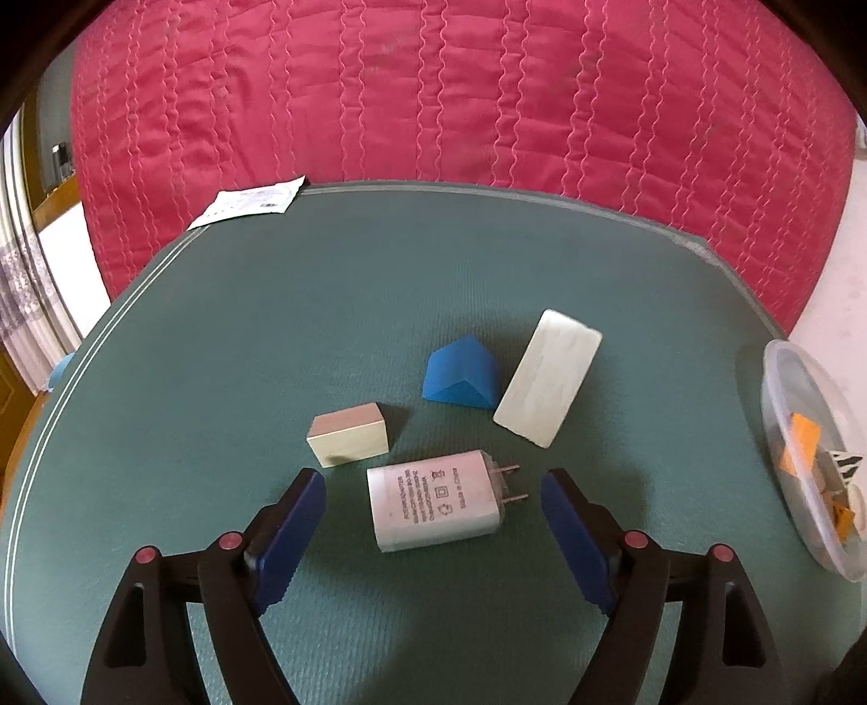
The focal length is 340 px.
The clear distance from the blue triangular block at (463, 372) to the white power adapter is 36 mm.
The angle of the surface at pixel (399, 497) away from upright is 89 degrees.
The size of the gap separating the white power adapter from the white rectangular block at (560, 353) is 32 mm.
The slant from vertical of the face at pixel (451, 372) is 47 degrees.
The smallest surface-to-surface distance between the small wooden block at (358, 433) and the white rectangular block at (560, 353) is 50 mm.
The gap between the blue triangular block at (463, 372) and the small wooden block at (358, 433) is 27 mm.
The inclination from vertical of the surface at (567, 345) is 46 degrees.
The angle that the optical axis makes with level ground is 45 degrees.
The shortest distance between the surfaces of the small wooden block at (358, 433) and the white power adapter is 17 mm.
